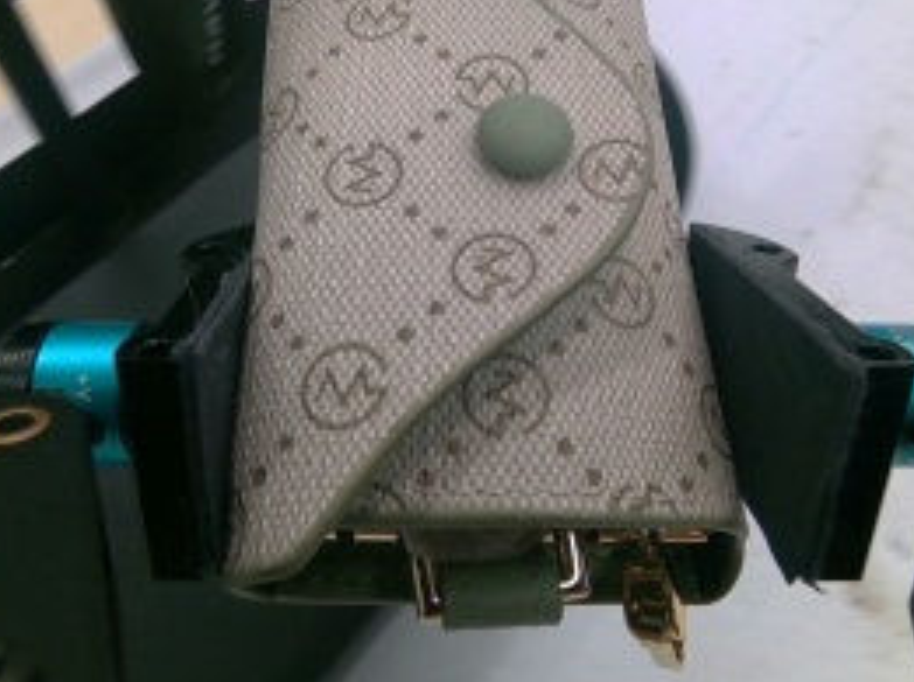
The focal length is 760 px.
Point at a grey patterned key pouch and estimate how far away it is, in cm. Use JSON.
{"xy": [481, 470], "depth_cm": 7.7}
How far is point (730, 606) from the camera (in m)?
0.176
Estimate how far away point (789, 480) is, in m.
0.076
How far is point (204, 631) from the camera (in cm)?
17.4
